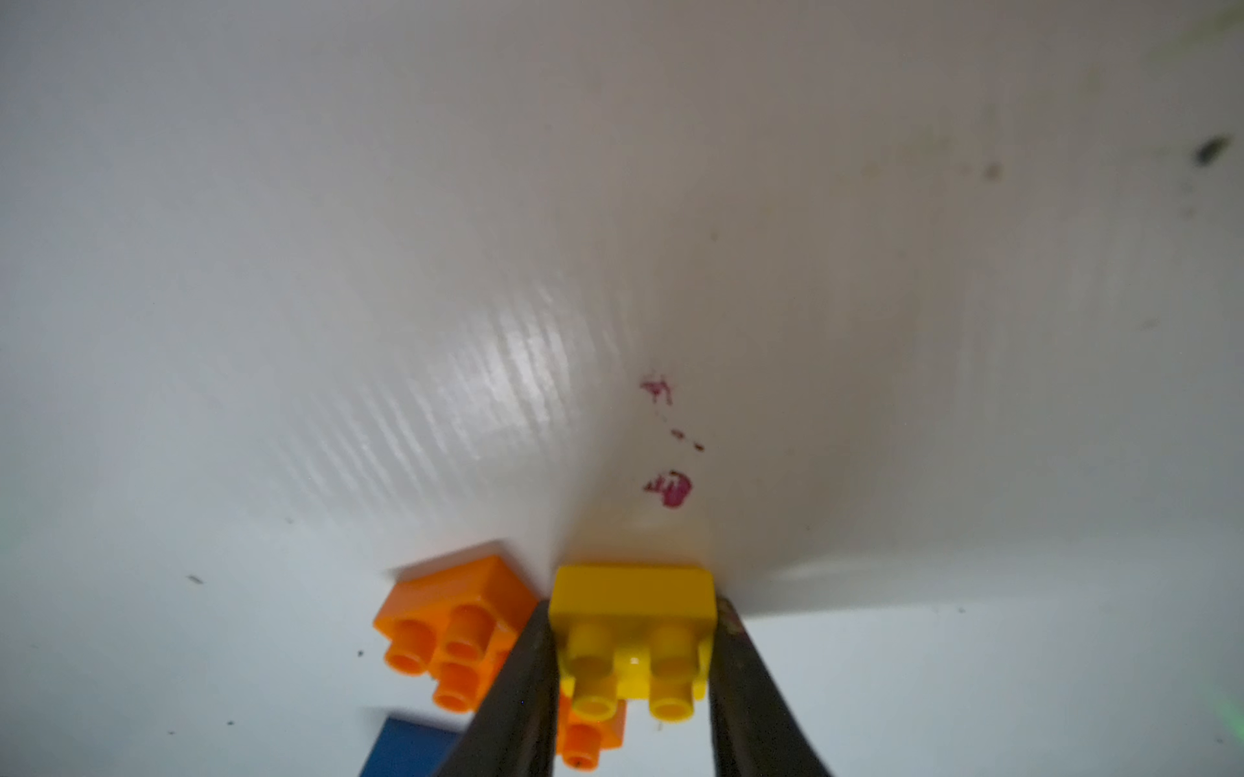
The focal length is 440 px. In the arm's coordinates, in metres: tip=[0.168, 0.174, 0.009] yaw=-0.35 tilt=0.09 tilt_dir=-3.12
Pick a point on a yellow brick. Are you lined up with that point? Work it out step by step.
Yellow brick: pixel (633, 590)
Where the gripper would land: (631, 631)
Offset right in the picture ≈ 0.001 m
Offset up in the picture ≈ 0.013 m
Picture right, in the arm's axes = (cos(yaw), sin(yaw)) = (cos(-0.35), sin(-0.35)) = (0.939, -0.343)
Picture up, in the arm's axes = (-sin(yaw), cos(yaw)) = (0.343, 0.939)
Move = offset right * picture right + offset up * picture up = 0.001 * (0.939, -0.343) + 0.013 * (0.343, 0.939) = (0.005, 0.012) m
Goal = tip + move = (0.168, 0.174) + (0.005, 0.012) = (0.173, 0.186) m
Length of the move = sqrt(0.005^2 + 0.012^2) = 0.013 m
Lined up (within 0.02 m)? 0.013 < 0.02, so yes
